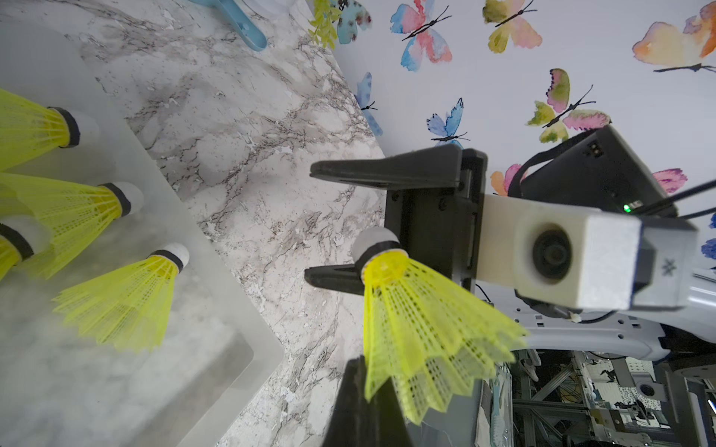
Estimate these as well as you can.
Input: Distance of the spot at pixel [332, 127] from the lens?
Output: 19.2 inches
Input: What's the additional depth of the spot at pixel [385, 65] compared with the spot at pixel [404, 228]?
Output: 16.9 inches
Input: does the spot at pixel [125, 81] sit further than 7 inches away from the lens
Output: yes
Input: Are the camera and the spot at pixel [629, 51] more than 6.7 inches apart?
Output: yes
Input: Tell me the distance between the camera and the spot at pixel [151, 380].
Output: 7.9 inches
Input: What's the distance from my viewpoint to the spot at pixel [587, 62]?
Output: 17.6 inches
